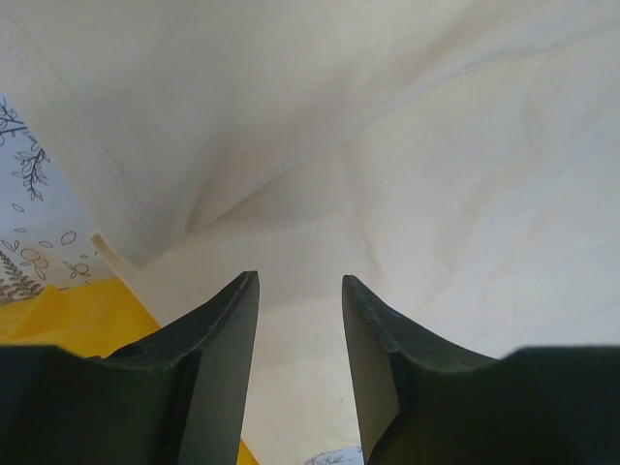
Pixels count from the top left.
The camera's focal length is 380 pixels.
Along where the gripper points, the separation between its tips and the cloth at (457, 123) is 5 cm.
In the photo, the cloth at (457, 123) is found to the right of the gripper.
